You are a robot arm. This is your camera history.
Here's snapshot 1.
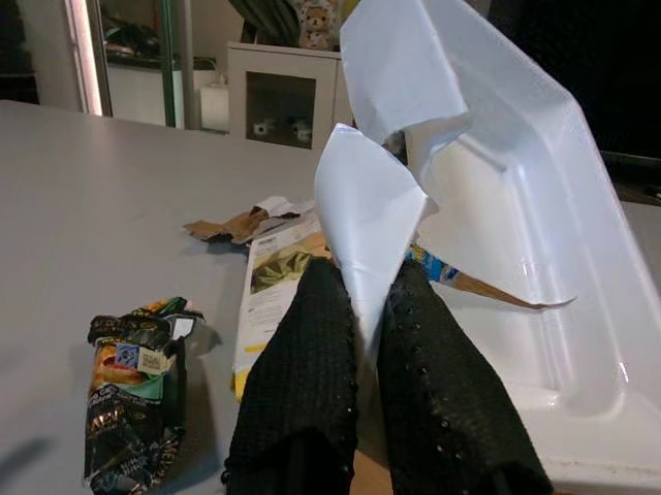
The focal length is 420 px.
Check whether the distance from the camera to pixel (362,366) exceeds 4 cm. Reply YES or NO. YES.
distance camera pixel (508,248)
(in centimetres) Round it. That's 19 cm.
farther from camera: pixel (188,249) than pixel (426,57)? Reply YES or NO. YES.
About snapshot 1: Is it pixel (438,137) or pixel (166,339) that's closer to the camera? Pixel (438,137) is in front.
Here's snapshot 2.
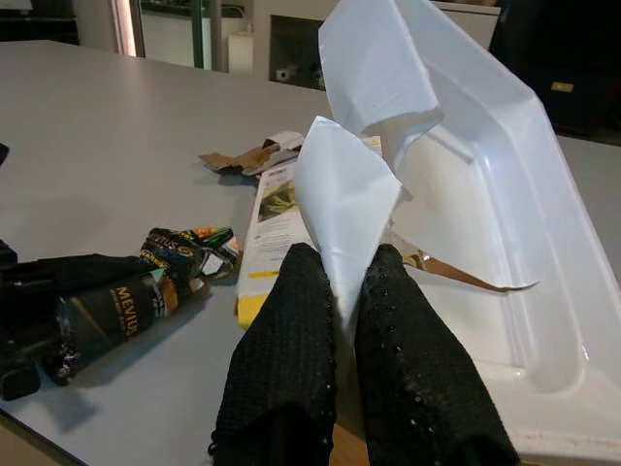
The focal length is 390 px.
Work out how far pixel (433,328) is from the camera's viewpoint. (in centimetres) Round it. Somewhere near 6 cm.
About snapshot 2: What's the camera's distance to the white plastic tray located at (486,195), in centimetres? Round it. Close to 19 cm.
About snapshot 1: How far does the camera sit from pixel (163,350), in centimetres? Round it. 24 cm or so.
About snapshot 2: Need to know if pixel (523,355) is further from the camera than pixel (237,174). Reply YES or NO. NO.
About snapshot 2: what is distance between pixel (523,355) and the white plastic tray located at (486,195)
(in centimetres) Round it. Approximately 8 cm.
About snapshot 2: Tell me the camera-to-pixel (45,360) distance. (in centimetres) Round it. About 18 cm.
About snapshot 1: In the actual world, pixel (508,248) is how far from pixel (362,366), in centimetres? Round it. It's about 14 cm.
